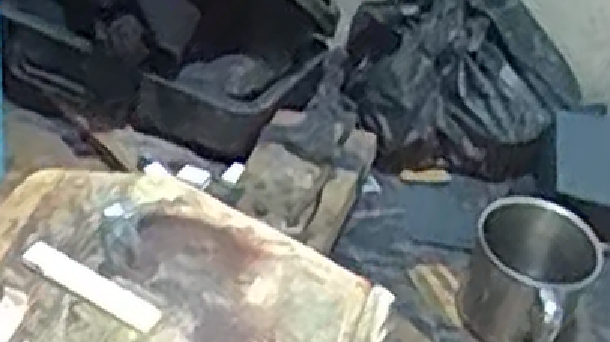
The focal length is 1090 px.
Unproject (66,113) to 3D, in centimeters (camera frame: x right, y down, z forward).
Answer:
(-17.7, -4.3, 82.7)

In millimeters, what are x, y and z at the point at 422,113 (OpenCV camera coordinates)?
(88, -43, 812)

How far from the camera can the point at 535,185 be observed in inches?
31.90

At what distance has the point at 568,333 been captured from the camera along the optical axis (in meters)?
0.735

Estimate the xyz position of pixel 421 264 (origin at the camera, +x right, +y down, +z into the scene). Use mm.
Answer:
(81, 65, 754)

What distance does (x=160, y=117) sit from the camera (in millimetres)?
794

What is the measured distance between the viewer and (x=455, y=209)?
81.7 cm

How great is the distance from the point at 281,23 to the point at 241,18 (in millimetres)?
30

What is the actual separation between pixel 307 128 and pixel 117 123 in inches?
5.50

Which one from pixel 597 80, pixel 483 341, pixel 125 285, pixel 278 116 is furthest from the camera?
pixel 597 80

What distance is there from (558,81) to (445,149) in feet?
0.321

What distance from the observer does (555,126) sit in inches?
31.93

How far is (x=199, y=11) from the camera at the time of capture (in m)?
0.759

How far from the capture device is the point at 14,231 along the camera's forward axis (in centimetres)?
65.5

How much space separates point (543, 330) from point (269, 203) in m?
0.204

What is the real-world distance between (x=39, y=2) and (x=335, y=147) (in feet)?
0.806

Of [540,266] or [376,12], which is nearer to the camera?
[540,266]

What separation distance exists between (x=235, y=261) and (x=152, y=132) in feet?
0.585

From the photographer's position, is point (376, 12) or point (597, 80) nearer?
point (376, 12)

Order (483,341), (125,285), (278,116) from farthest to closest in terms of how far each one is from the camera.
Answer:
(278,116), (483,341), (125,285)

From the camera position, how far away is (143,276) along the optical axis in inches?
25.18

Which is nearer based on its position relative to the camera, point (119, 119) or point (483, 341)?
point (483, 341)

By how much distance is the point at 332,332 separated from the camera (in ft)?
2.035
